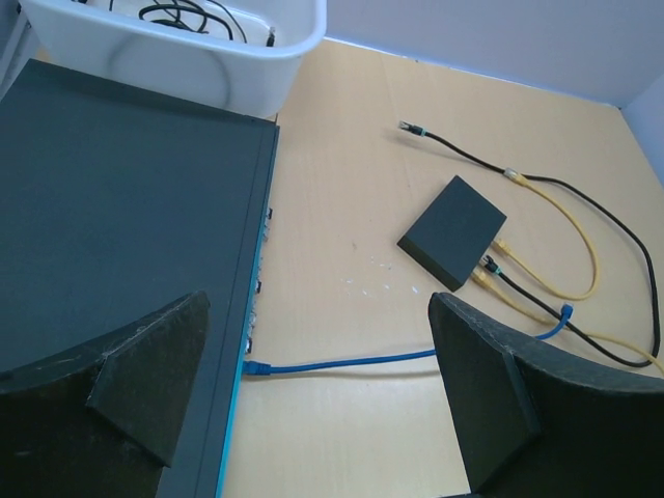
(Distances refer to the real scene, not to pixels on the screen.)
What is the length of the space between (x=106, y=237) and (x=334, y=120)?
1.191 feet

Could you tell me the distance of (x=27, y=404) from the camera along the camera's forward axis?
0.205 ft

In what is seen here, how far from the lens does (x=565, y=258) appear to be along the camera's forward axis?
0.631 m

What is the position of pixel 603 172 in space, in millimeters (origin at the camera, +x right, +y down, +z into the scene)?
(517, -158, 774)

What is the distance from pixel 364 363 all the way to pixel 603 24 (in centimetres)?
76.8

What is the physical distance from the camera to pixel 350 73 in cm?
67.1

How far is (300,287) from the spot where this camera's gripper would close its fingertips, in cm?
32.1

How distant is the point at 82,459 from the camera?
0.076 meters

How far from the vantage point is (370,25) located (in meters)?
0.700

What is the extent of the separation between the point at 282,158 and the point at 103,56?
0.748ft

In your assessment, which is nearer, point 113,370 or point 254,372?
point 113,370

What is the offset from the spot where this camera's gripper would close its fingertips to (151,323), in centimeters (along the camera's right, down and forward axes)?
(-4.3, 0.2, -4.1)

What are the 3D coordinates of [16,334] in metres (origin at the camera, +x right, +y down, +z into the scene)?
(-0.258, 0.065, 0.325)

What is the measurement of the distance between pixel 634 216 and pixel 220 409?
0.789m

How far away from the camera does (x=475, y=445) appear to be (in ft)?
0.347

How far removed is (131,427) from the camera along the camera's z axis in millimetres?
94

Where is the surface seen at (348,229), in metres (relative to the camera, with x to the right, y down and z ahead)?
(0.017, -0.032, 0.526)

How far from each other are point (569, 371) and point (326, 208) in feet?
1.532

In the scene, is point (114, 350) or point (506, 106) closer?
point (114, 350)

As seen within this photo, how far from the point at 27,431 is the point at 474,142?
72.5 centimetres

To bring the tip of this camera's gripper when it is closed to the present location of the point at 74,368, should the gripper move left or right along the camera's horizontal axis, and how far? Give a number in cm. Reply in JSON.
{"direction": "left", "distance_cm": 4.5}

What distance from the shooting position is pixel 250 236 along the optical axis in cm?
43.2

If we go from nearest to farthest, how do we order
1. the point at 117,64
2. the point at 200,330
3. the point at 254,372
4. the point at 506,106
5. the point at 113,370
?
the point at 113,370 → the point at 200,330 → the point at 254,372 → the point at 117,64 → the point at 506,106

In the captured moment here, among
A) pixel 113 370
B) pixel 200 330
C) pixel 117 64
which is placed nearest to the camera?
pixel 113 370

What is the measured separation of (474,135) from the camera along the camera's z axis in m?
0.700

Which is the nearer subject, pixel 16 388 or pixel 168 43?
pixel 16 388

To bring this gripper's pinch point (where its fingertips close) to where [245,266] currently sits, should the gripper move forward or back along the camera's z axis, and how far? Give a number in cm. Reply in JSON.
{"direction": "forward", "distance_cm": 26.5}
